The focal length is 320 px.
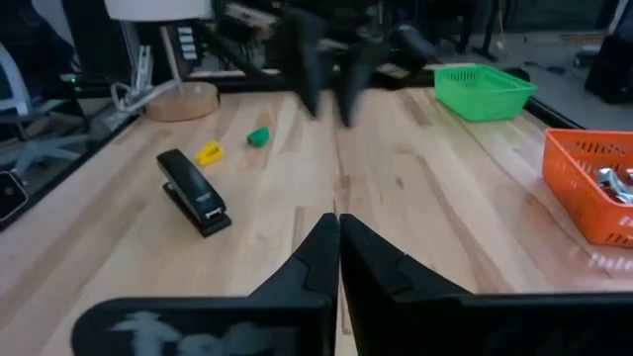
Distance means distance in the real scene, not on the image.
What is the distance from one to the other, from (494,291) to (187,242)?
0.285 metres

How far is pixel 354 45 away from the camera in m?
0.274

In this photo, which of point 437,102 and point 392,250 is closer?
point 392,250

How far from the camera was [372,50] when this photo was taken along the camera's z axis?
0.261m

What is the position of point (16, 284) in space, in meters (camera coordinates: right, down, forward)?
(-0.268, 0.097, 0.287)

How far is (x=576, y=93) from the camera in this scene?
2.774 meters

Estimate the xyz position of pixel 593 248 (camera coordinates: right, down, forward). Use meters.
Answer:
(0.262, 0.068, 0.299)

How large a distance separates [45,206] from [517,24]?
522.3 centimetres

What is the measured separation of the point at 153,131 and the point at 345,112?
43.9 cm

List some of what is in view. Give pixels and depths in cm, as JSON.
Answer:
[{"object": "black stapler", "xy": [193, 191], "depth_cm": 33.1}]

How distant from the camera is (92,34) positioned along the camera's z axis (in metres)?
3.256

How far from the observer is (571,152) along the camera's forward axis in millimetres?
387

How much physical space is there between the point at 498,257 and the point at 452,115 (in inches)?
13.61

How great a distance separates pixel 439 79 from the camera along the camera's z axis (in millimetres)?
619

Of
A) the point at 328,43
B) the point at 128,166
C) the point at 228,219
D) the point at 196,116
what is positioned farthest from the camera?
the point at 196,116

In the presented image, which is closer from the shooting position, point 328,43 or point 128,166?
point 328,43

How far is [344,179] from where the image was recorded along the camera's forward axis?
41.3 centimetres

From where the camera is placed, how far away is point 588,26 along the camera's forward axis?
4.014 meters
